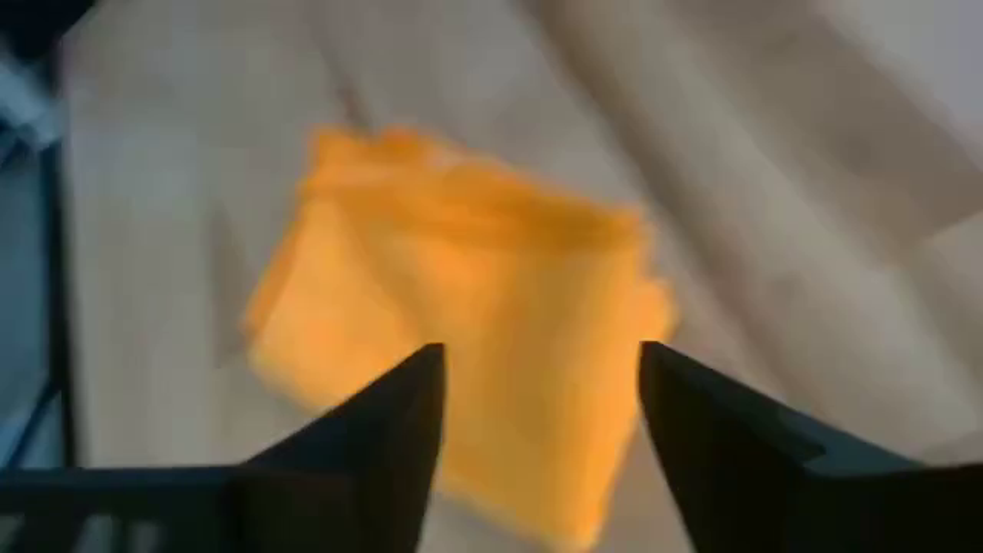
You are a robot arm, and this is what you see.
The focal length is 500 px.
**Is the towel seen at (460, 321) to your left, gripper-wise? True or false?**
true

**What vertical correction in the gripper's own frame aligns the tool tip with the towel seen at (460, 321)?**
down by 2.9 cm

